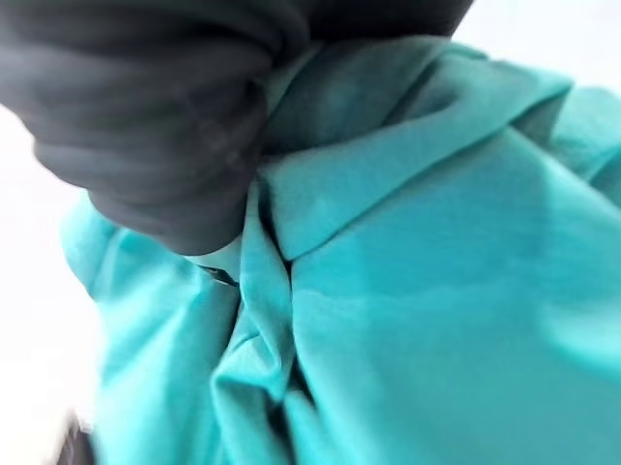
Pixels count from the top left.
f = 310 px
### Given the surface at [95, 356] and the surface at [576, 376], return the one closer to the camera.
The surface at [576, 376]

### the surface at [103, 373] or the surface at [101, 201] nearer to camera
The surface at [101, 201]

### I'd like the distance from the camera to the surface at [348, 176].
2.7 inches

### Say the depth of the surface at [407, 365].
2.5 inches

### depth of the surface at [515, 233]
2.4 inches

### The surface at [407, 365] to the surface at [95, 356], how far?
3.5 inches

